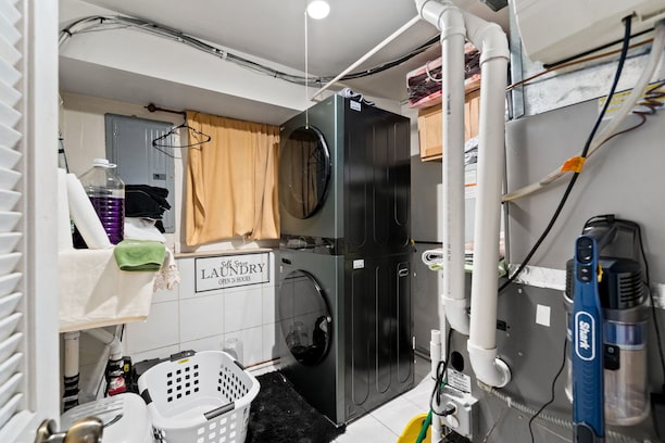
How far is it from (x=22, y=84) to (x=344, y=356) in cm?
179

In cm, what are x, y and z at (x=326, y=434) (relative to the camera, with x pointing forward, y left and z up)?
(171, 4, -132)

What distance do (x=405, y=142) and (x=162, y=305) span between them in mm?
2235

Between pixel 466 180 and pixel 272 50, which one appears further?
pixel 272 50

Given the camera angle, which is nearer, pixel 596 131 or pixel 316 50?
pixel 596 131

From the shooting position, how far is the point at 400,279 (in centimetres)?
210

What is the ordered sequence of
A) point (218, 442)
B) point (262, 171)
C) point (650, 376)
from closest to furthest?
point (650, 376), point (218, 442), point (262, 171)

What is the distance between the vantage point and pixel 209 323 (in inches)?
89.7

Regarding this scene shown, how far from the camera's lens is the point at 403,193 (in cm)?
214

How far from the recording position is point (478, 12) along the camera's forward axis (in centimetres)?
142

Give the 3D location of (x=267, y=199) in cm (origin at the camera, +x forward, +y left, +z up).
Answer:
(253, 59, 20)

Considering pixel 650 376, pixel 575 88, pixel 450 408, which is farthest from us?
pixel 450 408

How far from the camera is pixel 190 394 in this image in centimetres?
186

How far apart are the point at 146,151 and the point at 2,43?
189cm

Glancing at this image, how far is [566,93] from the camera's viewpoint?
84 centimetres

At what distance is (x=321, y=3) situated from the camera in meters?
1.52

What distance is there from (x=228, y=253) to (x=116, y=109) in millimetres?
1345

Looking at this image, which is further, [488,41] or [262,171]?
[262,171]

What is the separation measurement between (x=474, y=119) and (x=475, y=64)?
35cm

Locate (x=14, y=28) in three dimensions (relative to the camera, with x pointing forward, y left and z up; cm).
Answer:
(49, 55, 34)

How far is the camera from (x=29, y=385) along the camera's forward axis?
0.50m

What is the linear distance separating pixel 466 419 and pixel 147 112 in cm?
273

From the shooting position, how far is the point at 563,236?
0.83 metres
